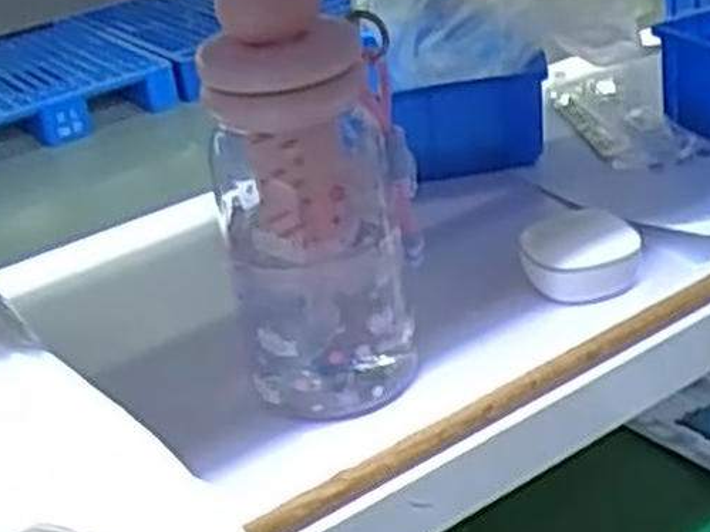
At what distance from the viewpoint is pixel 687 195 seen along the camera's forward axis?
2.082 feet

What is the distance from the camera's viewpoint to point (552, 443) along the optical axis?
1.744ft

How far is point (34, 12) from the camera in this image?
795 mm

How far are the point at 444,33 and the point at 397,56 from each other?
0.118 feet

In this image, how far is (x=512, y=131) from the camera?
0.70 metres

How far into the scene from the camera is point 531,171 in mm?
695

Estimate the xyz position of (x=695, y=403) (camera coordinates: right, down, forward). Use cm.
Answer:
(25.9, 10.5, 83.0)

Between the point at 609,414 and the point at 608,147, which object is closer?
the point at 609,414

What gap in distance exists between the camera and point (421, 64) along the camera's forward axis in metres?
0.75

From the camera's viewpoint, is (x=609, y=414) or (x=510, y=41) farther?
(x=510, y=41)

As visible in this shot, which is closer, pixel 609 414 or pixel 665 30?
pixel 609 414

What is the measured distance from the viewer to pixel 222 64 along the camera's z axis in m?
0.44

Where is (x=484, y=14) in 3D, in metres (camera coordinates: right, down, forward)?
(0.086, -0.166, 0.727)

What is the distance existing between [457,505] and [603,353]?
0.10m

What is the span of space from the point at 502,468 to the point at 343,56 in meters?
0.20

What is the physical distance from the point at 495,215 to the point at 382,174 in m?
0.21

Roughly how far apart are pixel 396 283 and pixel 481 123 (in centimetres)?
23.9

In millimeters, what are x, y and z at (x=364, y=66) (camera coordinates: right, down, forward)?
(4, -85, 469)

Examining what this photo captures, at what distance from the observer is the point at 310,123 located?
45.1 cm

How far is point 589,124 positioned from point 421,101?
13.8cm

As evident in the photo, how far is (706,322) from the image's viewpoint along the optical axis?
580 millimetres
